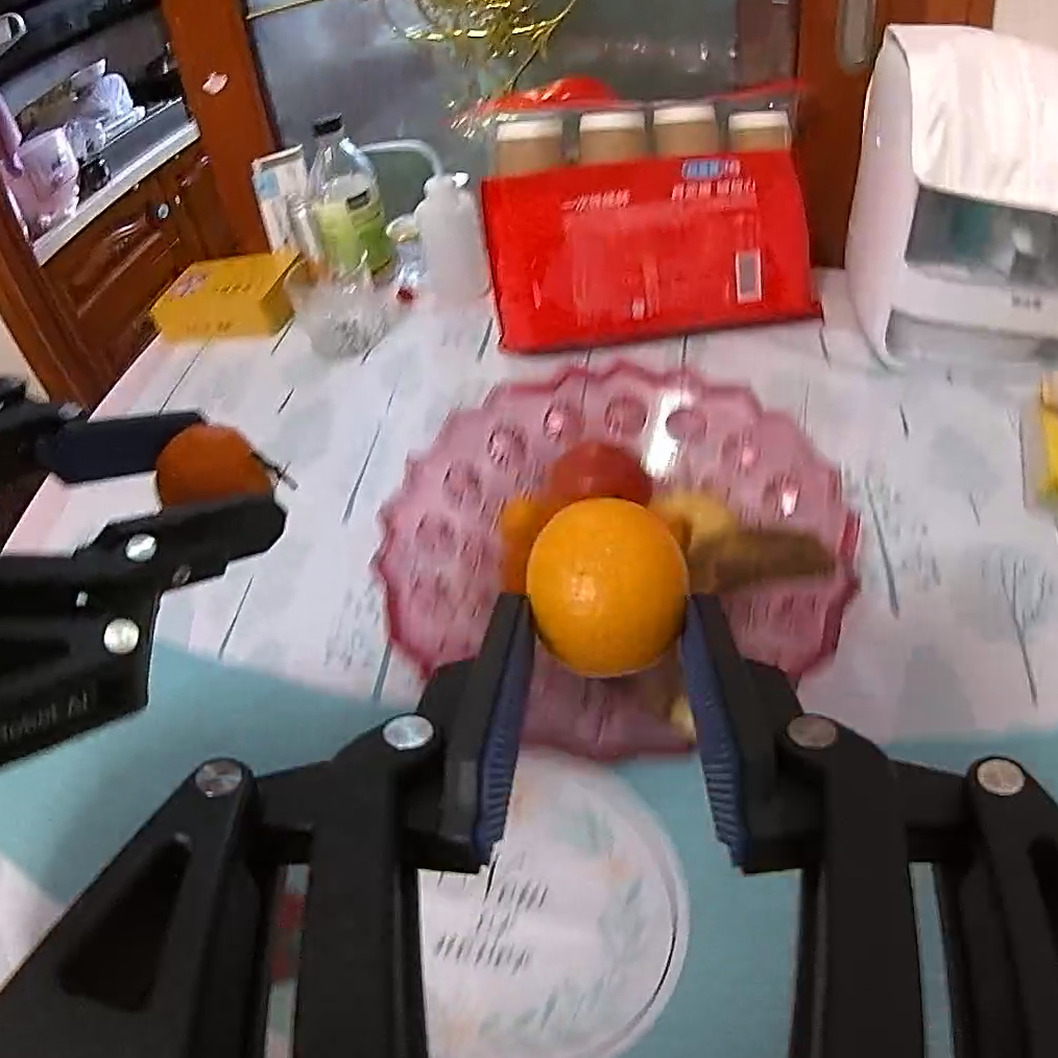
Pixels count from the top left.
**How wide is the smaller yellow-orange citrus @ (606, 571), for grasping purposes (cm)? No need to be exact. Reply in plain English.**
Side to side, the width of the smaller yellow-orange citrus @ (606, 571) is about 3 centimetres.

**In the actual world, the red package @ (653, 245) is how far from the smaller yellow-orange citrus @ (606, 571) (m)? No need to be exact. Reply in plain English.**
From the red package @ (653, 245) to the smaller yellow-orange citrus @ (606, 571) it is 0.44 metres.

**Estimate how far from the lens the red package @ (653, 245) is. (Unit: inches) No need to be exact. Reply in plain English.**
In camera coordinates, the red package @ (653, 245) has a depth of 20 inches.

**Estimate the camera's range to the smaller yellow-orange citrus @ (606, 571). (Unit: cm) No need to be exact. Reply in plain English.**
The smaller yellow-orange citrus @ (606, 571) appears at a camera distance of 11 centimetres.

